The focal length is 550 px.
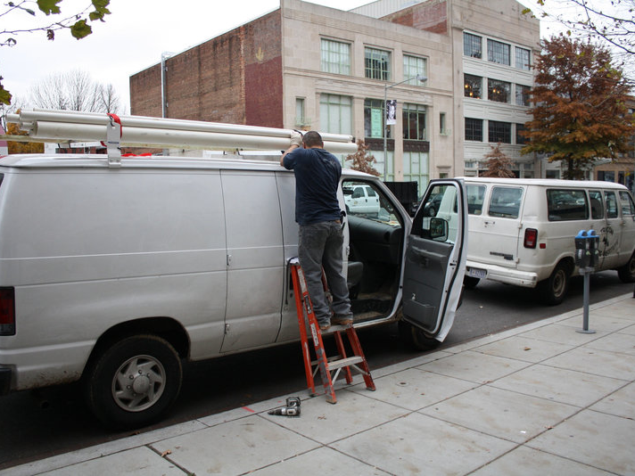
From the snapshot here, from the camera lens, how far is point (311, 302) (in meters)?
5.05

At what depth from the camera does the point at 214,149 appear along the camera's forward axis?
5493 mm

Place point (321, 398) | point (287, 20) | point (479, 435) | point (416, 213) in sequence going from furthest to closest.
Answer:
point (287, 20) > point (416, 213) > point (321, 398) > point (479, 435)

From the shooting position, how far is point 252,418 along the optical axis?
4.49 m

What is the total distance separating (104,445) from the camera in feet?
13.2

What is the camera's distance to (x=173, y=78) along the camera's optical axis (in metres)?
46.6

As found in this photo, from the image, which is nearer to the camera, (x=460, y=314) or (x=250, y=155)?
(x=250, y=155)

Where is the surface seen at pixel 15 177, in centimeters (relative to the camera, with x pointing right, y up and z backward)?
(-215, 43, -392)

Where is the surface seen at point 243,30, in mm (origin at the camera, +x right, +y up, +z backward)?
(-5027, 14157, -37758)

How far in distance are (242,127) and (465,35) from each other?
45.0 meters

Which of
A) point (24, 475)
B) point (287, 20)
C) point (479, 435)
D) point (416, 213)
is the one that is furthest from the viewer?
point (287, 20)

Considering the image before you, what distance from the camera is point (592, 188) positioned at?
33.2 ft

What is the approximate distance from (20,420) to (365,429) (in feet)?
9.41

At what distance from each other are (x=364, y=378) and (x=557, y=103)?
41.5 meters

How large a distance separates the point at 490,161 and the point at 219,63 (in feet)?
73.5

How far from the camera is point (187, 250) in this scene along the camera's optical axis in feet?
14.9

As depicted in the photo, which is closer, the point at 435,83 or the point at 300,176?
the point at 300,176

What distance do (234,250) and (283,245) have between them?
1.79 ft

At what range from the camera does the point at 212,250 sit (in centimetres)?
469

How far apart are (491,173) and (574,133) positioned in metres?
6.51

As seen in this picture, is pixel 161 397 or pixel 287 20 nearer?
pixel 161 397

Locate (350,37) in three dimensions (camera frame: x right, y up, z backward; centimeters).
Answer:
(219, 1348, -3731)
